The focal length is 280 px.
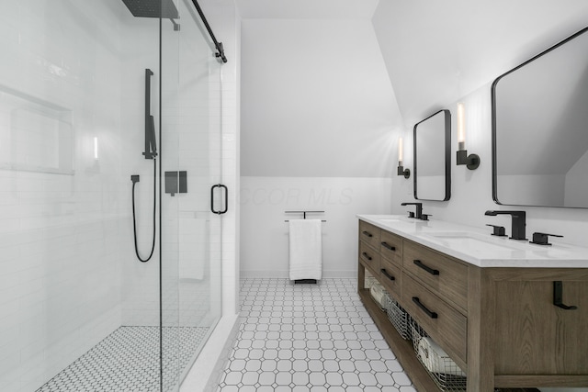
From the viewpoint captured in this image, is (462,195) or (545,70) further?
(462,195)

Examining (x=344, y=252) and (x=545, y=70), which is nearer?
(x=545, y=70)

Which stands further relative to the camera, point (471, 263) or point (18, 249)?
point (18, 249)

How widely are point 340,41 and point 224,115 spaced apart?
124cm

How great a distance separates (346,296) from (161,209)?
2141mm

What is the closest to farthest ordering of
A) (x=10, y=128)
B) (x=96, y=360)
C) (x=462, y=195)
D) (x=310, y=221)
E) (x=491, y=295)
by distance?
(x=491, y=295)
(x=10, y=128)
(x=96, y=360)
(x=462, y=195)
(x=310, y=221)

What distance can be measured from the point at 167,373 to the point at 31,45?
1.65 metres

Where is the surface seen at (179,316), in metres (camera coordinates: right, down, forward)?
(-0.59, 0.62, 1.44)

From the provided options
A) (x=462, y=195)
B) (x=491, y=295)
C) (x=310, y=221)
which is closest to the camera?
(x=491, y=295)

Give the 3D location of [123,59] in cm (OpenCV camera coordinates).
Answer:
(-102, -82, 167)

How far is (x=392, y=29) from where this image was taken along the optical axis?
222 cm

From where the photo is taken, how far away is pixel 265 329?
2113mm

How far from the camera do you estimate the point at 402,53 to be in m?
2.28

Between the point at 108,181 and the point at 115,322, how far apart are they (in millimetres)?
828

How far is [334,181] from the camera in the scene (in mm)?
3383

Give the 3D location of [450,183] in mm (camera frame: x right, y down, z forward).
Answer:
(1161, -95, 2059)

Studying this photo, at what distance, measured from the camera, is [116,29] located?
172 centimetres

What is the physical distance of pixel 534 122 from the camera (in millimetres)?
1340

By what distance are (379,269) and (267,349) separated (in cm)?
98

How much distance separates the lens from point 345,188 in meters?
3.39

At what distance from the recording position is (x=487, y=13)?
4.68 ft

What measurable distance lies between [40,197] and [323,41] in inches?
91.6

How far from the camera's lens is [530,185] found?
1.37 meters
